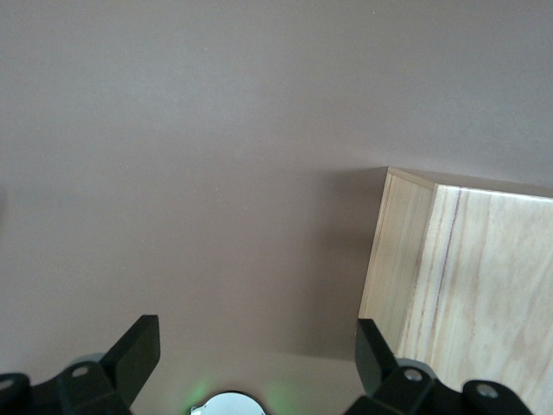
Q: What distance is the box near [466, 276] from the camera at?
A: 43.0 centimetres.
Q: Which side would I find the box near [466, 276] on relative to my fingers, left or right?
A: Right.
